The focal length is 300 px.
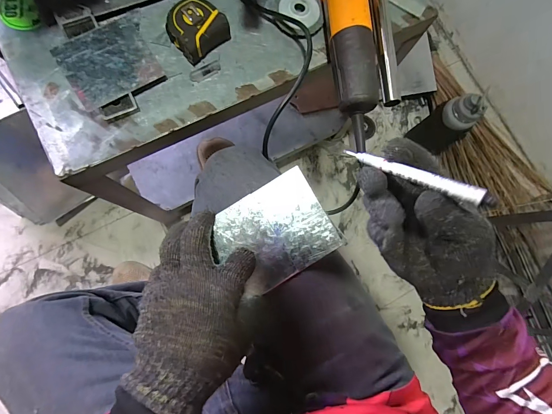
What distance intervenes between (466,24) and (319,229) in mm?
1167

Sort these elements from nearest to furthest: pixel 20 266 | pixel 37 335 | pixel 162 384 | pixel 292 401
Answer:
pixel 162 384 → pixel 292 401 → pixel 37 335 → pixel 20 266

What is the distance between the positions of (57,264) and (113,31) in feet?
2.368

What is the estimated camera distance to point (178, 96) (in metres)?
0.411

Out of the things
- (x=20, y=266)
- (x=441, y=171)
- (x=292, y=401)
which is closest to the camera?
(x=292, y=401)

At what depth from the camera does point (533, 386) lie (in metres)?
0.274

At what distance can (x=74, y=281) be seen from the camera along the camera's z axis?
33.75 inches

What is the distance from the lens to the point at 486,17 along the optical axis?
39.44 inches

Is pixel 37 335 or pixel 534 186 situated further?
pixel 534 186

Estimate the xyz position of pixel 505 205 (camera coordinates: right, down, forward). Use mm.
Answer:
(672, -4, 887)

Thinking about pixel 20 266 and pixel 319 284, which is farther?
pixel 20 266

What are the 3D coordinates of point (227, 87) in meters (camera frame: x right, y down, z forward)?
(-0.068, -0.167, 0.419)

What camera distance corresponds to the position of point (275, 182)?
33.0 cm

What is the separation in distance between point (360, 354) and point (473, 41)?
1.210m

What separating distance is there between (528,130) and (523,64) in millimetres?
213

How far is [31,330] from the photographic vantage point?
37.2cm

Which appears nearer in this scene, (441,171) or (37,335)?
(37,335)

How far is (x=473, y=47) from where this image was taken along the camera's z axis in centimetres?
107.0

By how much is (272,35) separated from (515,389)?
1.627 ft

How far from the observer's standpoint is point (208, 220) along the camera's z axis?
0.314 m

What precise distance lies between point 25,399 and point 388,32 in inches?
25.89

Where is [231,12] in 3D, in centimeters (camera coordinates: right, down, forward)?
(-6.5, -28.3, 43.7)

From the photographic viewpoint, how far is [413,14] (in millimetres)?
466
